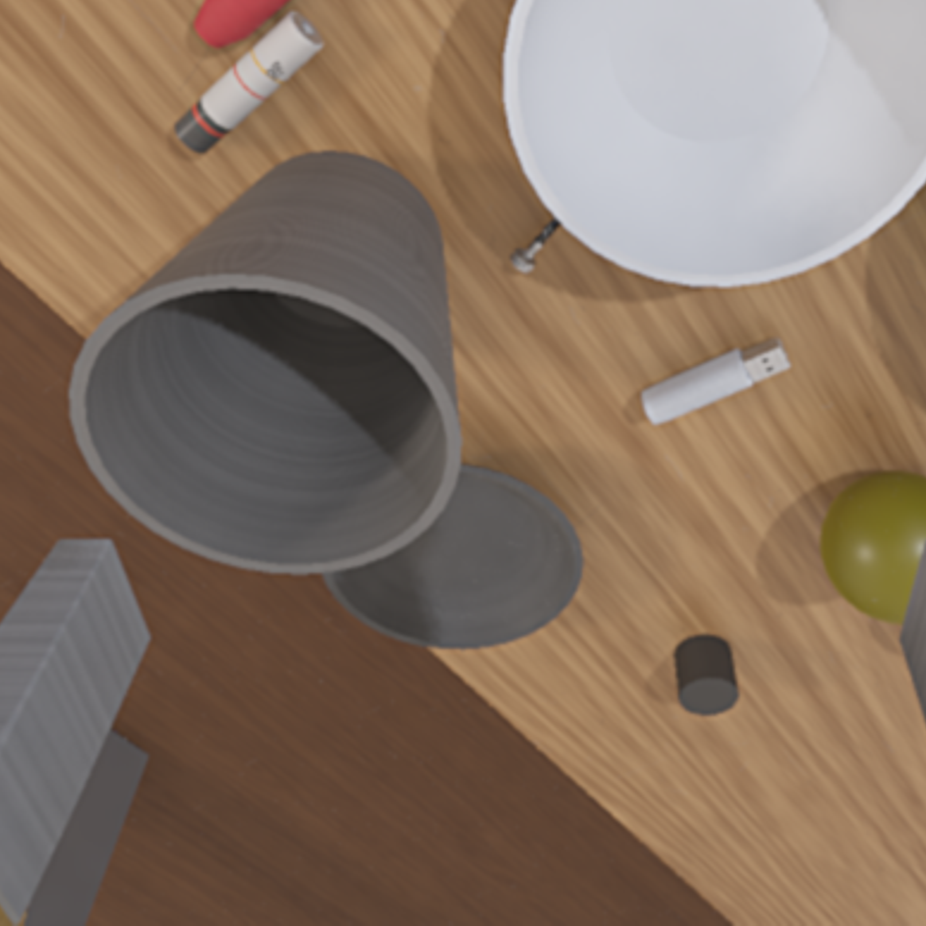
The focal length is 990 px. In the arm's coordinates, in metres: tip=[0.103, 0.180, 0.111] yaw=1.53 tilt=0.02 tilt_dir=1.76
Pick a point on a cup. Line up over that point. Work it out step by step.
Cup: pixel (285, 378)
Going straight down, the gripper lands at: (538, 137)
Error right in the image ≈ -0.071 m
Error up in the image ≈ -0.056 m
Image right, in the arm's axes = (cos(yaw), sin(yaw)) = (cos(1.53), sin(1.53)) = (0.041, 0.999)
Image up, in the arm's axes = (-sin(yaw), cos(yaw)) = (-0.999, 0.041)
Move = error right * image right + error up * image up = -0.071 * (0.041, 0.999) + (-0.056) * (-0.999, 0.041) = (0.053, -0.073) m
Goal = tip + move = (0.103, 0.180) + (0.053, -0.073) = (0.156, 0.107) m
Distance to move = sqrt(0.053^2 + (-0.073)^2) = 0.090 m
Lined up to begin with (within 0.02 m)? 0.090 >= 0.02, so no
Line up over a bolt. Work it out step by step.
Bolt: pixel (526, 254)
Going straight down, the gripper lands at: (538, 137)
Error right in the image ≈ -0.005 m
Error up in the image ≈ -0.032 m
Image right, in the arm's axes = (cos(yaw), sin(yaw)) = (cos(1.53), sin(1.53)) = (0.041, 0.999)
Image up, in the arm's axes = (-sin(yaw), cos(yaw)) = (-0.999, 0.041)
Move = error right * image right + error up * image up = -0.005 * (0.041, 0.999) + (-0.032) * (-0.999, 0.041) = (0.032, -0.006) m
Goal = tip + move = (0.103, 0.180) + (0.032, -0.006) = (0.135, 0.174) m
Distance to move = sqrt(0.032^2 + (-0.006)^2) = 0.033 m
Lined up to begin with (within 0.02 m)? 0.033 >= 0.02, so no
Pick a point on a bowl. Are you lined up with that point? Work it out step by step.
Bowl: pixel (741, 53)
Going straight down, the gripper lands at: (538, 137)
Error right in the image ≈ 0.050 m
Error up in the image ≈ 0.022 m
Image right, in the arm's axes = (cos(yaw), sin(yaw)) = (cos(1.53), sin(1.53)) = (0.041, 0.999)
Image up, in the arm's axes = (-sin(yaw), cos(yaw)) = (-0.999, 0.041)
Move = error right * image right + error up * image up = 0.050 * (0.041, 0.999) + 0.022 * (-0.999, 0.041) = (-0.020, 0.051) m
Goal = tip + move = (0.103, 0.180) + (-0.020, 0.051) = (0.083, 0.231) m
Distance to move = sqrt((-0.020)^2 + 0.051^2) = 0.055 m
Lined up (within 0.02 m)? 0.055 >= 0.02, so no
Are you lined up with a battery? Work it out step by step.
Battery: pixel (249, 82)
Going straight down, the gripper lands at: (538, 137)
Error right in the image ≈ -0.070 m
Error up in the image ≈ 0.020 m
Image right, in the arm's axes = (cos(yaw), sin(yaw)) = (cos(1.53), sin(1.53)) = (0.041, 0.999)
Image up, in the arm's axes = (-sin(yaw), cos(yaw)) = (-0.999, 0.041)
Move = error right * image right + error up * image up = -0.070 * (0.041, 0.999) + 0.020 * (-0.999, 0.041) = (-0.023, -0.069) m
Goal = tip + move = (0.103, 0.180) + (-0.023, -0.069) = (0.080, 0.111) m
Distance to move = sqrt((-0.023)^2 + (-0.069)^2) = 0.073 m
Lined up (within 0.02 m)? 0.073 >= 0.02, so no
